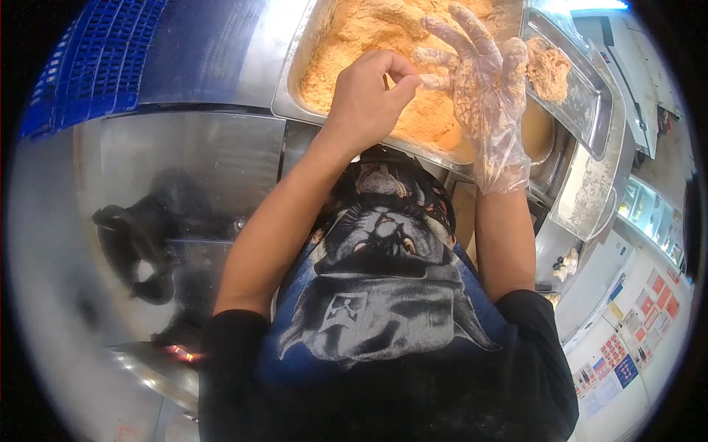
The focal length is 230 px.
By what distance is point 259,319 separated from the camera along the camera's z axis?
227 mm

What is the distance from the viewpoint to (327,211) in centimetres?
34.4

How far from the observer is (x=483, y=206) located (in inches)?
10.30

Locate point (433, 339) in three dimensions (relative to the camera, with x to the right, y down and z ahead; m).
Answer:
(0.042, 0.060, 0.105)

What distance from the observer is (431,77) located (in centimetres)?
21.2

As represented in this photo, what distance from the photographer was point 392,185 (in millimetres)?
333

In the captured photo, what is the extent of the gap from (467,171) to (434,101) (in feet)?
0.562

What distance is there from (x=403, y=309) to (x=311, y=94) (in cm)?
31.4

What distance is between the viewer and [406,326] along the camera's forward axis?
11.8 cm

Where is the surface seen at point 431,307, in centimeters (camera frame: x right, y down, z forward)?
(5.0, 5.2, 13.4)

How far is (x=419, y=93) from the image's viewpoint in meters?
0.367

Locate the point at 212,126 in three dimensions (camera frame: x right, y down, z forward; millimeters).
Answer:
(-932, -662, 1163)

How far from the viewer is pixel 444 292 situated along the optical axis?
15.9 cm

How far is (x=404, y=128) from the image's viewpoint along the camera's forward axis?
15.00 inches
